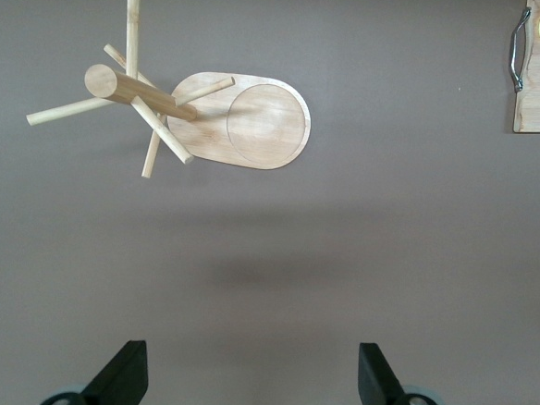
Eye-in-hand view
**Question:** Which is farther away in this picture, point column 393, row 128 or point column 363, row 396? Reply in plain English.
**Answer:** Of point column 393, row 128 and point column 363, row 396, the one farther from the camera is point column 393, row 128.

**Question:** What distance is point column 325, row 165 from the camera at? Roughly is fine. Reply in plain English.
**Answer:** Seen from the camera, point column 325, row 165 lies at a depth of 0.56m.

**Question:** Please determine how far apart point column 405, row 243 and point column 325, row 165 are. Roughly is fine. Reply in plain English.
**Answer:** In the real scene, point column 405, row 243 and point column 325, row 165 are separated by 0.18m, point to point.

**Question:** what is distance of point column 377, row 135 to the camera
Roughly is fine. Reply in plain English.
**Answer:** From where the picture was taken, point column 377, row 135 is about 0.55m away.

